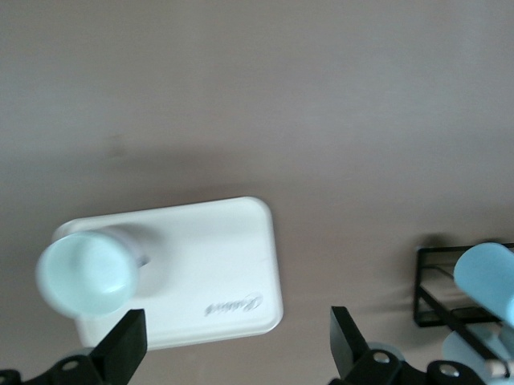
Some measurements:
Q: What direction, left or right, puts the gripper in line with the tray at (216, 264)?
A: In the photo, the tray at (216, 264) is found to the left of the gripper.
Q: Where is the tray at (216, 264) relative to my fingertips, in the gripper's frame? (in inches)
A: Measured from the fingertips in the end effector's frame, the tray at (216, 264) lies 2.2 in to the left, 2.6 in down and 11.8 in forward.
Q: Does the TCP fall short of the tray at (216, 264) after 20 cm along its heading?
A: Yes
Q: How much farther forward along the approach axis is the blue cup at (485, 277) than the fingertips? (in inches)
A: For the fingertips to be even with the blue cup at (485, 277), the arm must advance 8.1 in.
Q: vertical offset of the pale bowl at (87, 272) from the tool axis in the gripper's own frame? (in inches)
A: In the gripper's frame, the vertical correction needed to align with the pale bowl at (87, 272) is 2.8 in down.
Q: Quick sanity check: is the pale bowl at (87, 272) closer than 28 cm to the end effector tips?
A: No
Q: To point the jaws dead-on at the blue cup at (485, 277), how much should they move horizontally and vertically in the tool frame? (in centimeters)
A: The in-plane displacement from the gripper axis to the blue cup at (485, 277) amounts to 28.4 cm to the right and 5.5 cm down.
